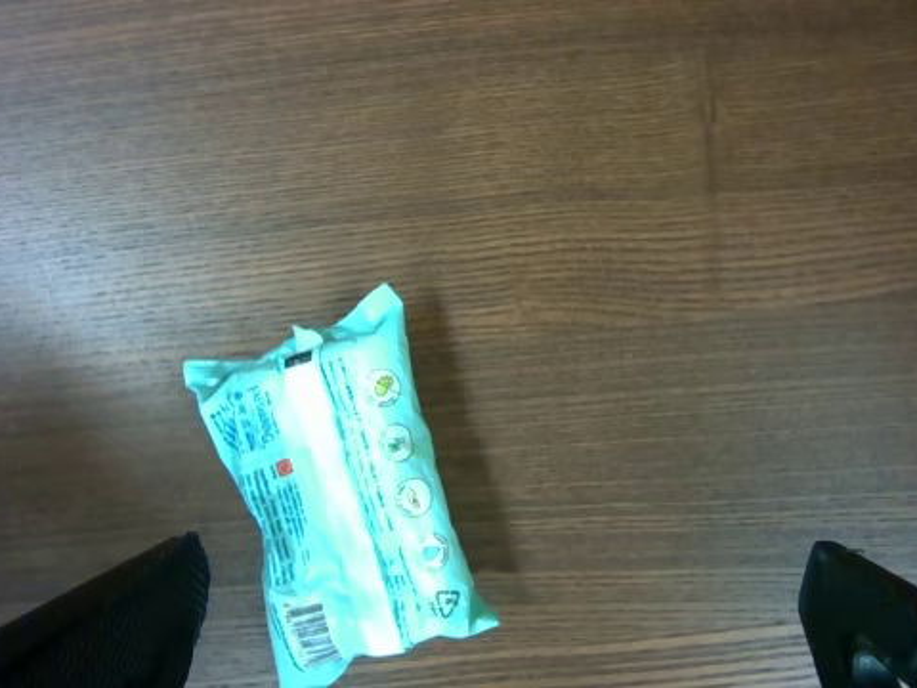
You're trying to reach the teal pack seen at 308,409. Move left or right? Left.
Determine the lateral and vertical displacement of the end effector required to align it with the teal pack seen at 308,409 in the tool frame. Left: 66 mm; down: 35 mm.
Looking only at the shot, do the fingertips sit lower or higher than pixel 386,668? Higher.
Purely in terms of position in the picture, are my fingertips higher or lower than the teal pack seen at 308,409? Lower.
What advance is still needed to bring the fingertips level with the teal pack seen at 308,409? 106 mm.
